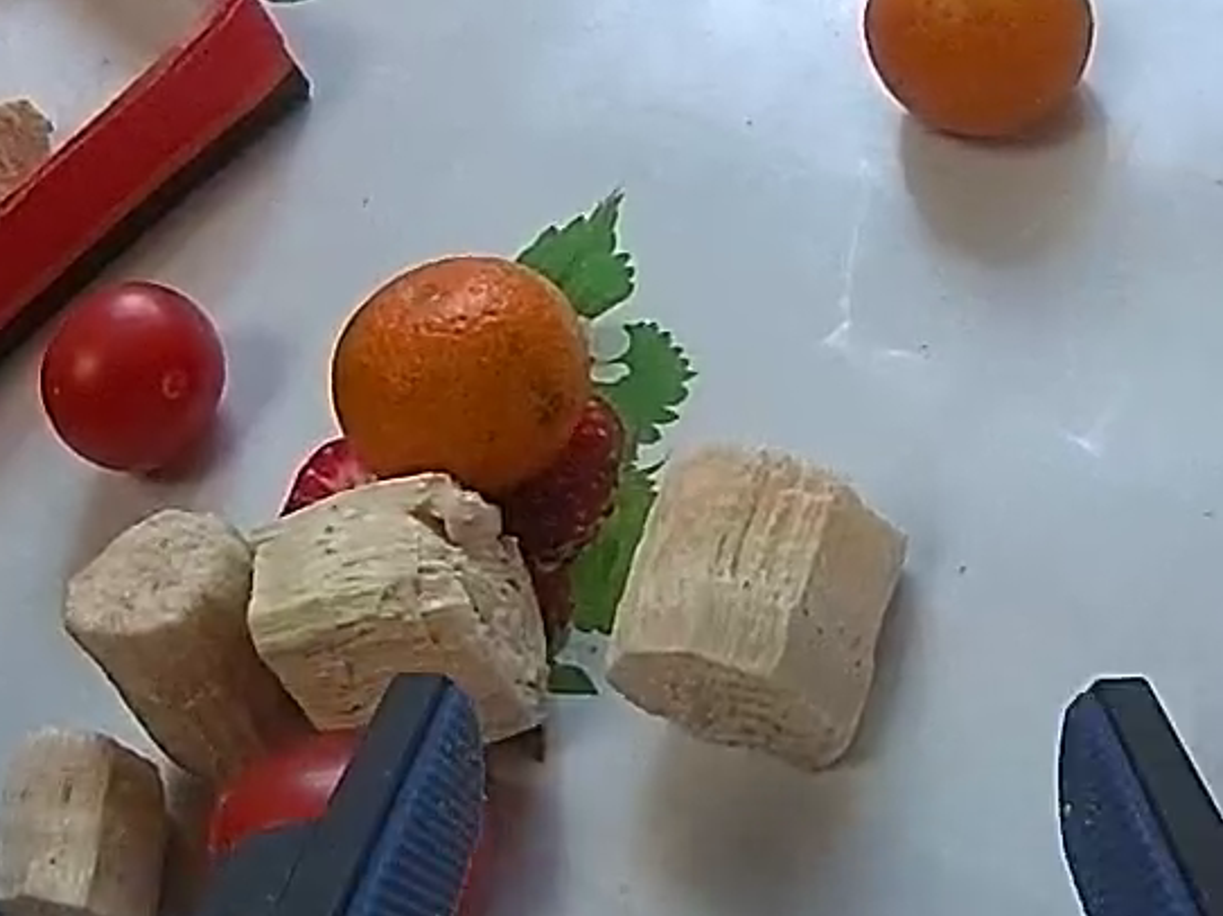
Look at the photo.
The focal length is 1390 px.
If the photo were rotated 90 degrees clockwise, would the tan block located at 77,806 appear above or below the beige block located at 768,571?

Above

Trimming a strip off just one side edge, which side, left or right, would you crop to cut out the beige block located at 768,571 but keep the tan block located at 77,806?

Right

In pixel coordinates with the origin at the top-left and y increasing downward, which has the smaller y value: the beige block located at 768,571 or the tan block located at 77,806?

The beige block

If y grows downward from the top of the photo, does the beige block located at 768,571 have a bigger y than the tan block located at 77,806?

No

